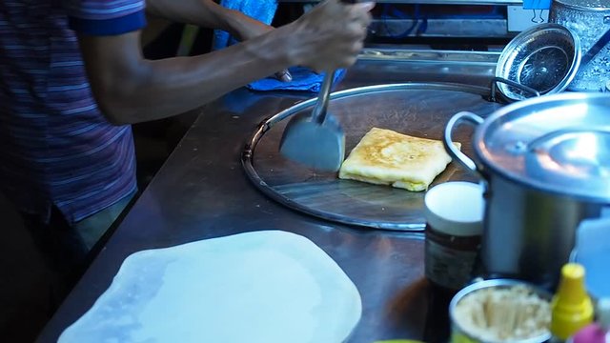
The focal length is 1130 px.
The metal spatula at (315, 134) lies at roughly 1.53 m from the camera.
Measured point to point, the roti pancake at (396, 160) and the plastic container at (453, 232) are 0.34 m apart.
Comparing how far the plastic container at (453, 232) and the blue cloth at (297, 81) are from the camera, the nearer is the plastic container.
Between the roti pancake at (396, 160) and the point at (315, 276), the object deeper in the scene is the roti pancake at (396, 160).
